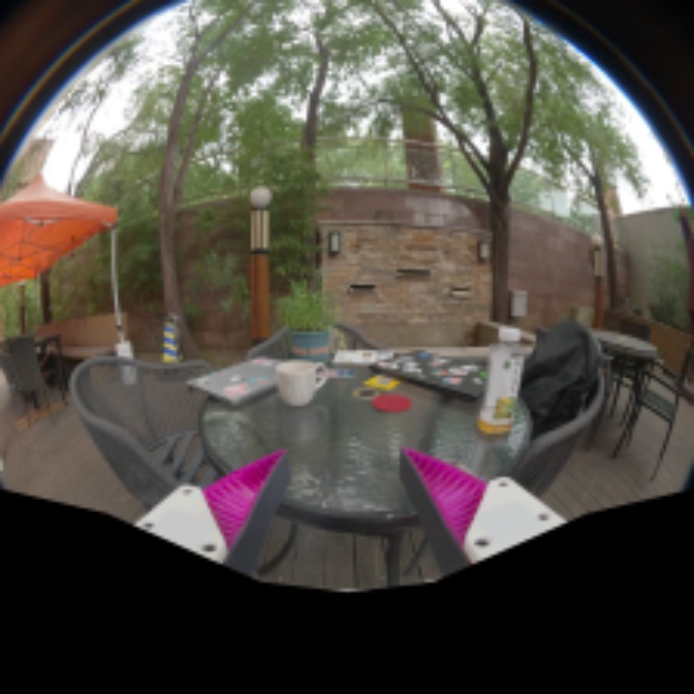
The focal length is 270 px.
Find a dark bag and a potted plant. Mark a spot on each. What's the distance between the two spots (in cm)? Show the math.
Dark bag: at (562, 370), depth ≈ 61.6 cm
Potted plant: at (308, 317), depth ≈ 85.2 cm
Offset in the image plane ≈ 78.5 cm
Depth offset = 85.2 − 61.6 = 23.6 cm
Distance = √(offset in the image plane² + depth offset²) = √(78.5² + 23.6²) = 82.0 cm
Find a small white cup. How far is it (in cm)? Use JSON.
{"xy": [298, 382], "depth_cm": 56.8}
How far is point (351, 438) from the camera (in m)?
0.461
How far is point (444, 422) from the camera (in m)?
0.500
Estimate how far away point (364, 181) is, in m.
3.308
